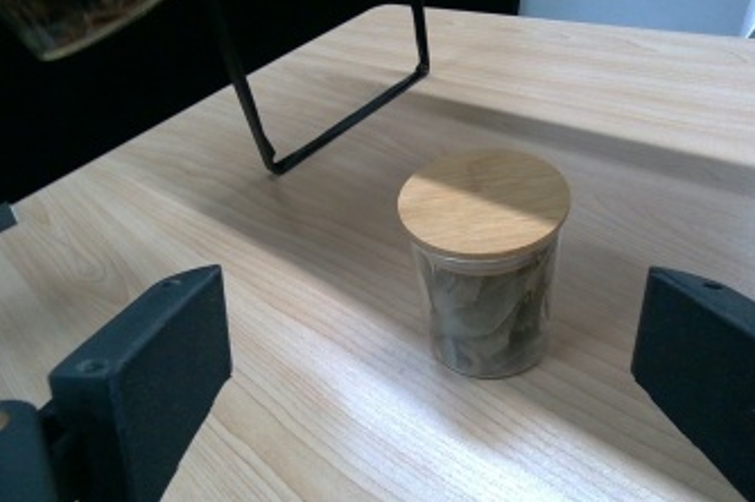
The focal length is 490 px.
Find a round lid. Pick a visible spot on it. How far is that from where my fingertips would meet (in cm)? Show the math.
Where the fingertips would meet: at (426, 290), depth ≈ 11.2 cm
Round lid: at (482, 202), depth ≈ 19.3 cm
Forward = object depth - fingertip depth = 19.3 - 11.2 = 8.1 cm
Right of the fingertips ≈ 2.8 cm
Down from the fingertips ≈ -3.0 cm
Straight-line distance = √(forward² + right² + down²) = √(8.1² + 2.8² + (-3.0)²) = 9.1 cm
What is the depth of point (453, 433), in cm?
21.6
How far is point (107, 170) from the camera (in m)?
0.455
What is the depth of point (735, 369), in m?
0.075
